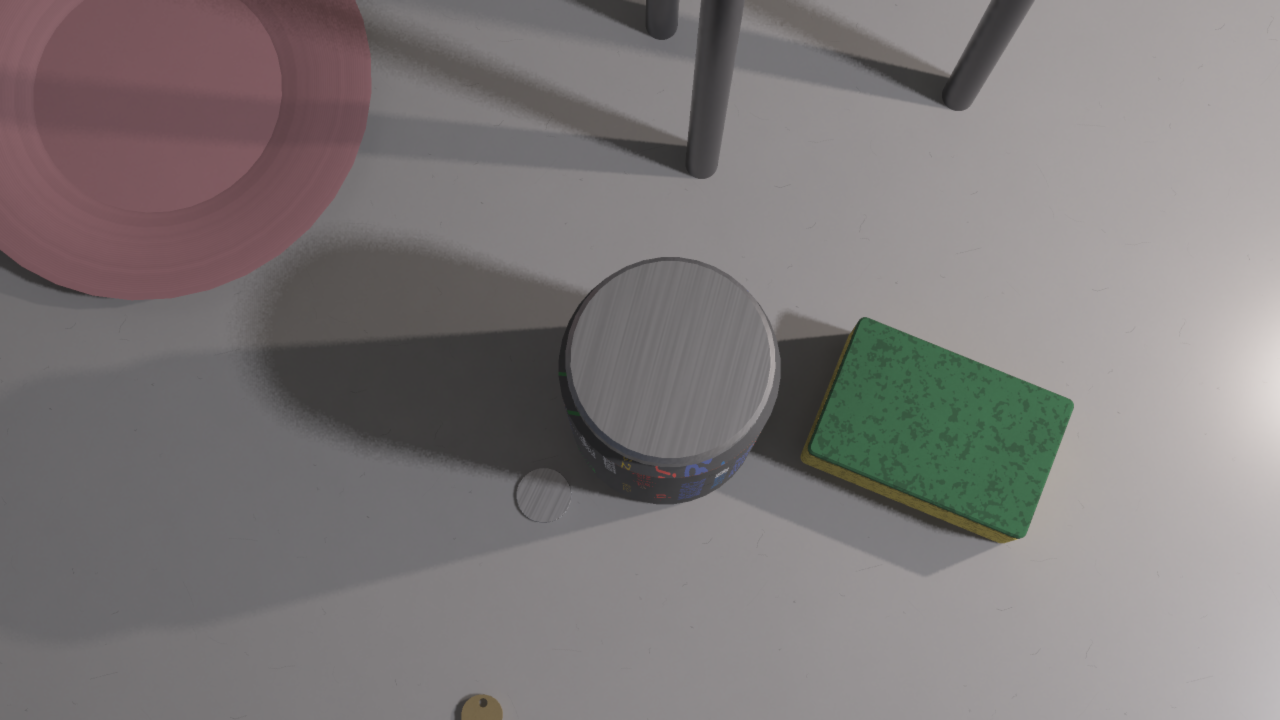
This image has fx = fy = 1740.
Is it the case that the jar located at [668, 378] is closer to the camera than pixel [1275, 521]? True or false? true
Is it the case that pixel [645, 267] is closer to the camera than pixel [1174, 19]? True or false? true
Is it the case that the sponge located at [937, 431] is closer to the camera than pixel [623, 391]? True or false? false
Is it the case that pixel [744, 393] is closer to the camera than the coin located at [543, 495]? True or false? true
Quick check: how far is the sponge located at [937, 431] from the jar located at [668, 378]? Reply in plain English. The jar located at [668, 378] lies at a distance from the sponge located at [937, 431] of about 15.9 cm.
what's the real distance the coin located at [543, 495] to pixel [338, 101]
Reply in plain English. The direct distance between the coin located at [543, 495] and pixel [338, 101] works out to 20.5 cm.
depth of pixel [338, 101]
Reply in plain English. Pixel [338, 101] appears at a camera distance of 80.3 cm.
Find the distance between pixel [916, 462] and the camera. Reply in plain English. The range from the camera to pixel [916, 462] is 74.8 cm.
